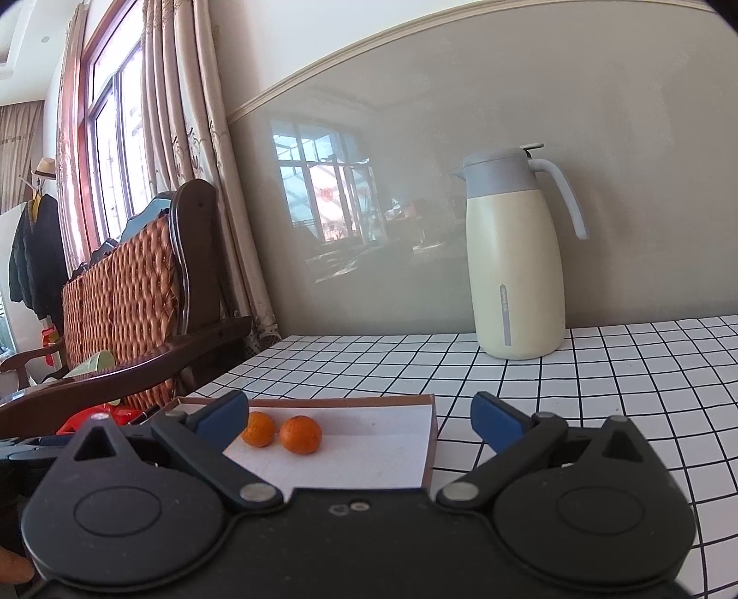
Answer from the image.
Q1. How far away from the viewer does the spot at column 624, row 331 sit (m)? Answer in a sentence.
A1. The spot at column 624, row 331 sits 0.397 meters from the camera.

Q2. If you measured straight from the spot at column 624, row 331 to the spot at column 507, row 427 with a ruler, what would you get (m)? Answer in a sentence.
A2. The straight-line distance between the spot at column 624, row 331 and the spot at column 507, row 427 is 0.450 meters.

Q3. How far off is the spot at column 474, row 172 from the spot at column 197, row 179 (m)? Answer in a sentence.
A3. A straight line from the spot at column 197, row 179 to the spot at column 474, row 172 would be 0.600 meters long.

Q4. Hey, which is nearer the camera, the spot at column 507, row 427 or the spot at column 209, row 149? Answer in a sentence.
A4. Between the spot at column 209, row 149 and the spot at column 507, row 427, the nearer to the camera turns out to be the spot at column 507, row 427.

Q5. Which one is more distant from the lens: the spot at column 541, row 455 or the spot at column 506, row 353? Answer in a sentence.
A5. When the spot at column 541, row 455 and the spot at column 506, row 353 are compared by camera distance, the farther is the spot at column 506, row 353.

